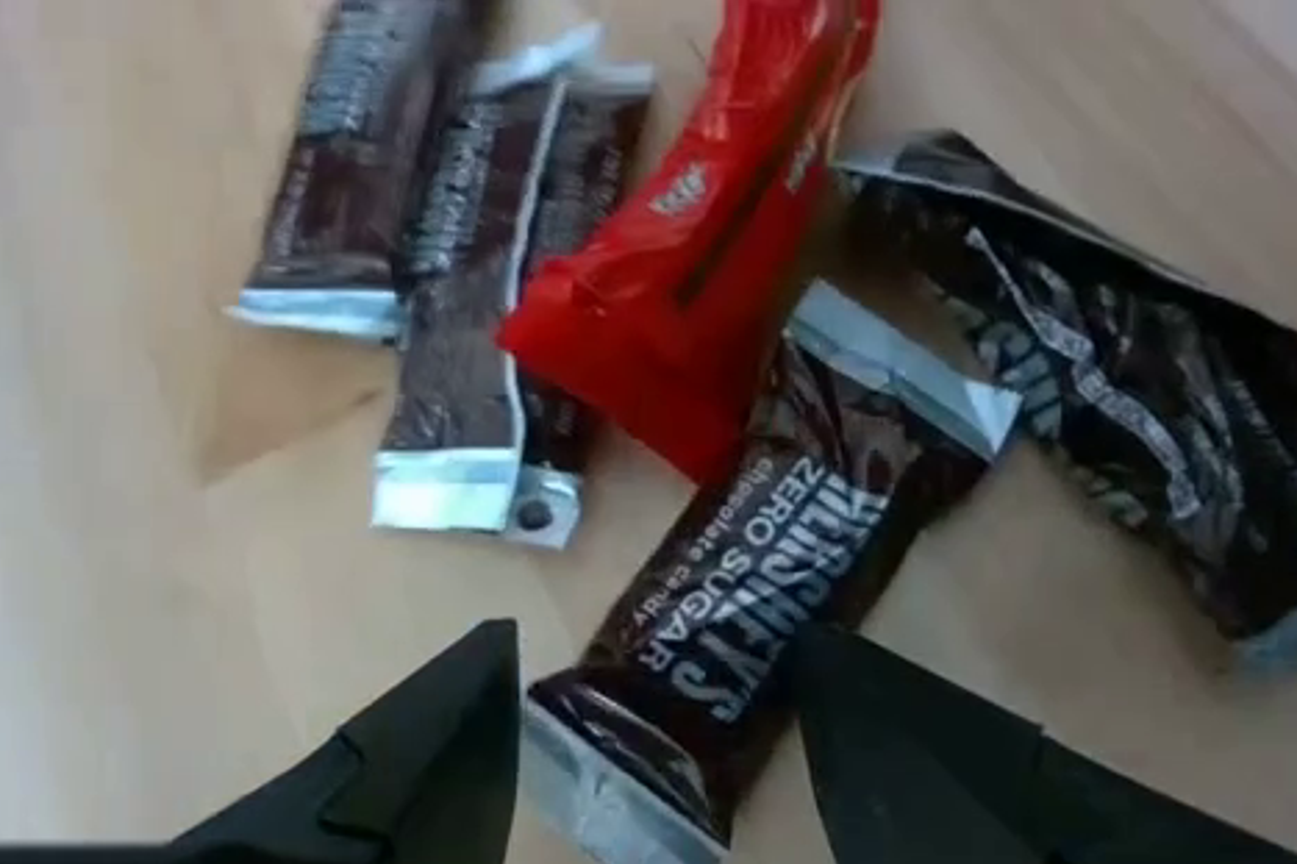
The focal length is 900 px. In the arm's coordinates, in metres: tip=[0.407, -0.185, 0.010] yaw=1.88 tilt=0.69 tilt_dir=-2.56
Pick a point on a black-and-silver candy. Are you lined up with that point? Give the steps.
Black-and-silver candy: at (754, 607)
Going straight down, the gripper lands at: (664, 660)
Error right in the image ≈ 0.011 m
Error up in the image ≈ 0.006 m
Image right, in the arm's axes = (cos(yaw), sin(yaw)) = (cos(1.88), sin(1.88)) = (-0.304, 0.953)
Image up, in the arm's axes = (-sin(yaw), cos(yaw)) = (-0.953, -0.304)
Move = error right × image right + error up × image up = 0.011 × (-0.304, 0.953) + 0.006 × (-0.953, -0.304) = (-0.009, 0.009) m
New position = tip + move = (0.407, -0.185) + (-0.009, 0.009) = (0.398, -0.176) m
Length of the move = √((-0.009)² + 0.009²) = 0.013 m
Lined up (within 0.02 m)? 0.013 < 0.02, so yes
